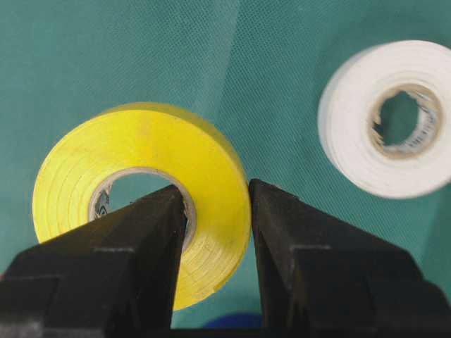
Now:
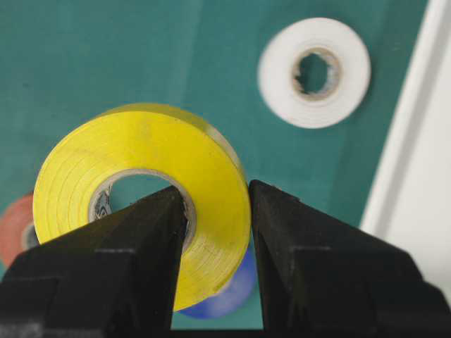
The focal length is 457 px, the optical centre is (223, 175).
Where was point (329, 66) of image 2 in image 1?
[423, 109]
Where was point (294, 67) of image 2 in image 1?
[374, 110]
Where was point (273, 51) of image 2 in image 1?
[344, 87]
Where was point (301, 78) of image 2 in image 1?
[380, 124]
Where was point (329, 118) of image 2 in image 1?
[421, 184]
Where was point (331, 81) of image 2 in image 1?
[426, 130]
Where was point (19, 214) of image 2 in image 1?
out of view
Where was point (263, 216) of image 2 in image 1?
on the gripper
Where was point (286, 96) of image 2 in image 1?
[359, 152]
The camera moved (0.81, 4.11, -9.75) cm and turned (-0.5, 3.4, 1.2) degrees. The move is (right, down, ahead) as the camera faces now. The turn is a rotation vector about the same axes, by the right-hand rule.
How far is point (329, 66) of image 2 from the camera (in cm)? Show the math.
Same point in image 1: (423, 109)
Lens distortion: small
Without the rotation = (423, 109) rotated by (0.5, -3.4, -1.2) degrees = (390, 103)
Parallax in x = 390 - 329 = 61 px
Pixels from centre = 390 - 223 = 167 px
Depth = (focal length * move right - pixels from centre * move ahead) / parallax = (457 * 0.81 - 167 * (-9.75)) / 61 = (370.17 - (-1628.25)) / 61 = 1998.42 / 61 = 32.8 cm
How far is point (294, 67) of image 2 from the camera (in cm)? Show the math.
Same point in image 1: (374, 110)
Lens distortion: small
Without the rotation = (374, 110) rotated by (0.5, -3.4, -1.2) degrees = (343, 104)
Parallax in x = 343 - 294 = 49 px
Pixels from centre = 343 - 223 = 120 px
Depth = (focal length * move right - pixels from centre * move ahead) / parallax = (457 * 0.81 - 120 * (-9.75)) / 49 = (370.17 - (-1170)) / 49 = 1540.17 / 49 = 31.4 cm
